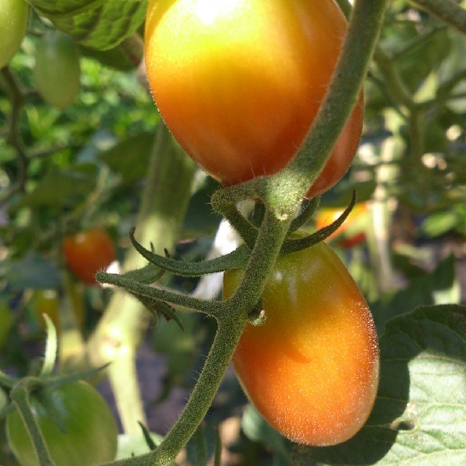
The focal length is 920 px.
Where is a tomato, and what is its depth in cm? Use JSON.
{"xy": [309, 350], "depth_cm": 18.1}
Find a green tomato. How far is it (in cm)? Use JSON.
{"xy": [76, 424], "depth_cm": 22.4}
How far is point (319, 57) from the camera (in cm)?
16.7
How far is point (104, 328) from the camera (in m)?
0.264
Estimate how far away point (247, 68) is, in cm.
16.6
